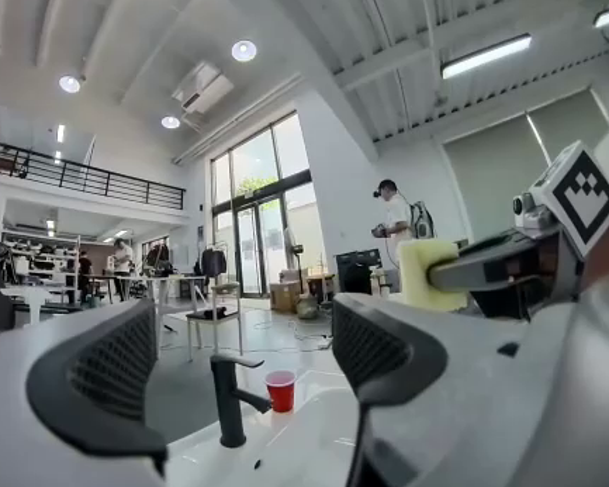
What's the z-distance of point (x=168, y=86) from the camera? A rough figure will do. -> ~12 feet.
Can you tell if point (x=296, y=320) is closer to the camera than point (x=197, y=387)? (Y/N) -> N.
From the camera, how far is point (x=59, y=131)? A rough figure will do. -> ~8 feet.
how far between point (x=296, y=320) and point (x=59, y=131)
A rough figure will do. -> ~23 feet.
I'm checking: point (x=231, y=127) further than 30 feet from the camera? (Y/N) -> N.
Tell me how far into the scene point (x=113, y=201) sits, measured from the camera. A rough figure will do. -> ~13 feet.
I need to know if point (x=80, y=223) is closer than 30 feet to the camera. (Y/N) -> Y.
